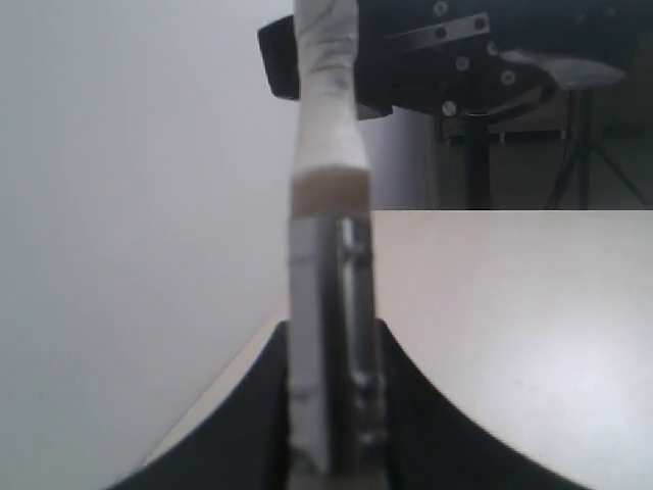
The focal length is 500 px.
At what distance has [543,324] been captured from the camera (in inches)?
23.72

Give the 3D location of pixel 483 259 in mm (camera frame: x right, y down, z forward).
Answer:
(247, 59, 785)

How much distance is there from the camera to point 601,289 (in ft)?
2.156

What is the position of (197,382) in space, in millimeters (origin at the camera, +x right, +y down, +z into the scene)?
(-144, 182, 574)

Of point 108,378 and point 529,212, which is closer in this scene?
point 108,378

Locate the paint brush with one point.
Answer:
[327, 195]

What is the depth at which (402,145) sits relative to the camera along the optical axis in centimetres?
134.7

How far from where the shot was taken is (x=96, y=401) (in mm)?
448

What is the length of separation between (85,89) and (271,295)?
38.8 cm

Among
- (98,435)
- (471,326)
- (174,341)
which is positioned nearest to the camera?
(98,435)

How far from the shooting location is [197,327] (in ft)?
1.872

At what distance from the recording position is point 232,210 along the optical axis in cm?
62.5

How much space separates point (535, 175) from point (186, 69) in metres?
3.376

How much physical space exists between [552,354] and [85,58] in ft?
1.774

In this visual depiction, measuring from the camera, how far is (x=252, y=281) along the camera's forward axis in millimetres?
672

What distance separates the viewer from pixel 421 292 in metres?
0.717

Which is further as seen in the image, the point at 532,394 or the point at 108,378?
the point at 532,394

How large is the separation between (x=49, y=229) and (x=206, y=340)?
0.243 m
